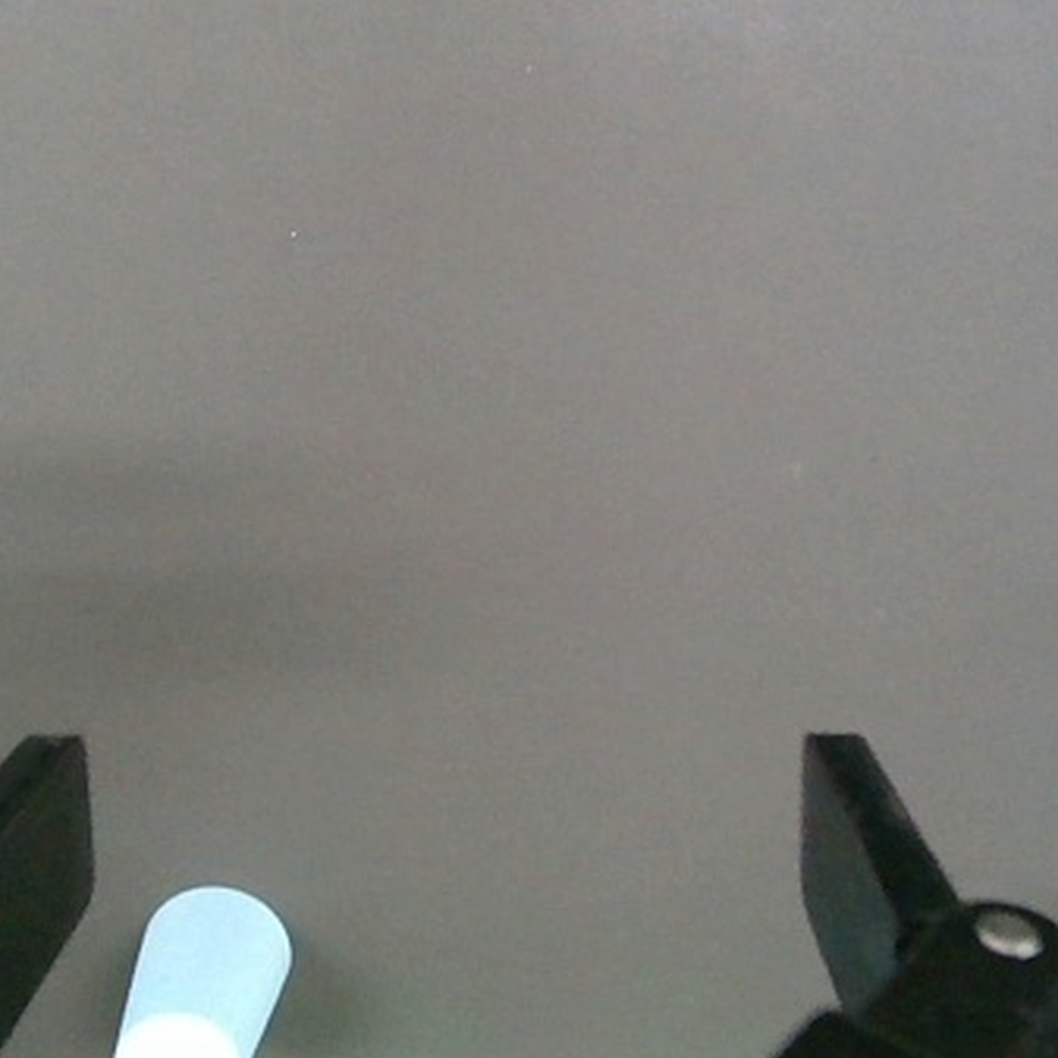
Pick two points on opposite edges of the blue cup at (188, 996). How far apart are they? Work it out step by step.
True span: about 6.8 cm
Edge pixels: (132, 978), (269, 1023)
Span in the image = sqrt((269 - 132)^2 + (1023 - 978)^2) = 144 px
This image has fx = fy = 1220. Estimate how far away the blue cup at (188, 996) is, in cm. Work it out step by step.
Distance = focal length * true span / span in the image = 1220 * 6.8 / 144 = 57.6 cm
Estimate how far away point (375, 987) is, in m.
0.628
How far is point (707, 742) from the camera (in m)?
0.605
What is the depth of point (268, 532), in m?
0.580
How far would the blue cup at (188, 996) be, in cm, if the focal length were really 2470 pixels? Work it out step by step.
Distance = focal length * true span / span in the image = 2470 * 6.8 / 144 = 116.6 cm
